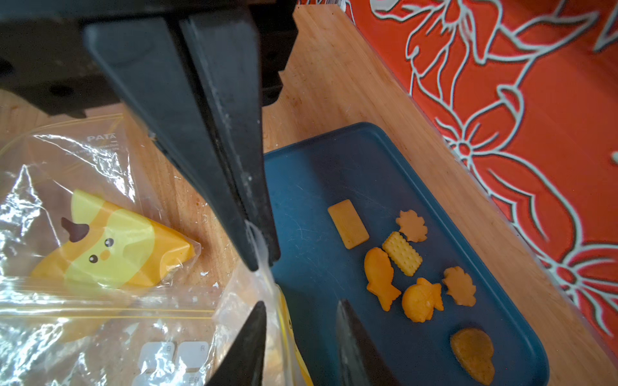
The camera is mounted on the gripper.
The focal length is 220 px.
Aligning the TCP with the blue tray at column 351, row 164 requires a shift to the right.
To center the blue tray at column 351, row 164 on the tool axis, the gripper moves 7 cm to the right and 3 cm down.
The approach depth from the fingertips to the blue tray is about 26 cm.
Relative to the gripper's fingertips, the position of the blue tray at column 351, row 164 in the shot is higher.
